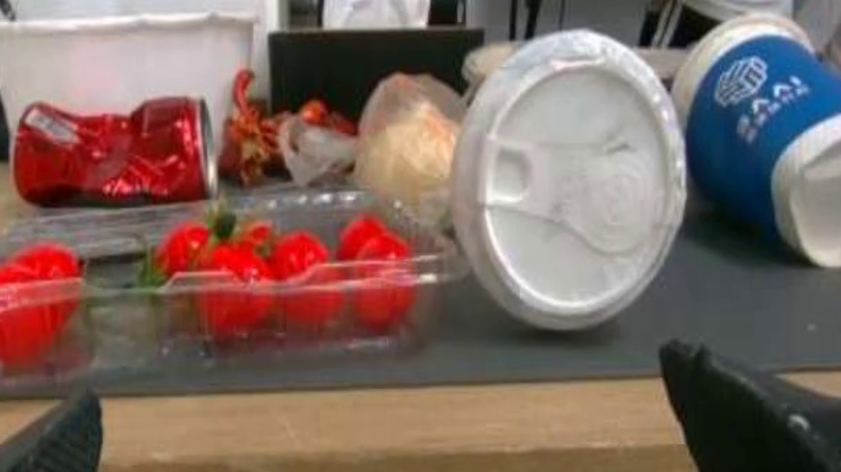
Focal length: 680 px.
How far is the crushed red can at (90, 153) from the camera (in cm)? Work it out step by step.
True size ≈ 12.4 cm
Opposite edges: (13, 157), (206, 149)
Apparent size = √((206 − 13)² + (157 − 149)²) = 193 px
Depth = focal length × true size ÷ apparent size = 680 × 12.4 ÷ 193 = 43.7 cm
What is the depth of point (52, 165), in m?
0.420
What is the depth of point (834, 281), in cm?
30.4
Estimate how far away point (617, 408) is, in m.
0.220
